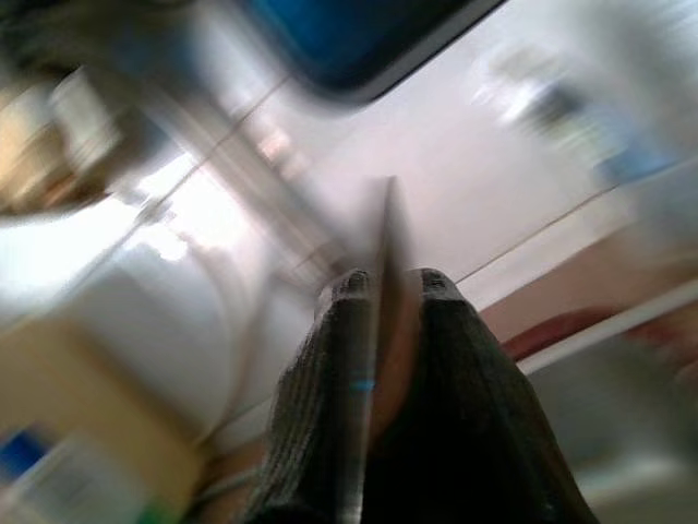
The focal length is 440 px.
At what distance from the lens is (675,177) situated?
0.240 metres

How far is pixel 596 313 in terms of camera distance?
0.300m

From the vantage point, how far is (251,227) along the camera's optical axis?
1.337ft

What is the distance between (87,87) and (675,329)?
1.081ft

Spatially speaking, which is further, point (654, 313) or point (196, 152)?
point (196, 152)

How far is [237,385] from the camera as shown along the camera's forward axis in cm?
48.0

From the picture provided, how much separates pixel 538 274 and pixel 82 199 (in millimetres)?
345

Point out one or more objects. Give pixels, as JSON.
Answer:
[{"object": "utensil", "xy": [382, 235]}]

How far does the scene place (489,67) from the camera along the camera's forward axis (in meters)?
0.328

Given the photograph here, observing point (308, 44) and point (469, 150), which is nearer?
point (308, 44)

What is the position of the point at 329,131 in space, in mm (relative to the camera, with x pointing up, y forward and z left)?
(105, 367, 17)

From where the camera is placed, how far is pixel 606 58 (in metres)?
0.310

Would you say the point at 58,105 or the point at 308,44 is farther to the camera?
the point at 308,44

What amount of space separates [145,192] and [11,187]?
223 mm

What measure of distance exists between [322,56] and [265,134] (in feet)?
0.296

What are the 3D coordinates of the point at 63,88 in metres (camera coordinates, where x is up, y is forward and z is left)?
(0.072, 0.186, 0.123)

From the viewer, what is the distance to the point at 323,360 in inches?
2.59

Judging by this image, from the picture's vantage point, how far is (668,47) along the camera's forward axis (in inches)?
10.87
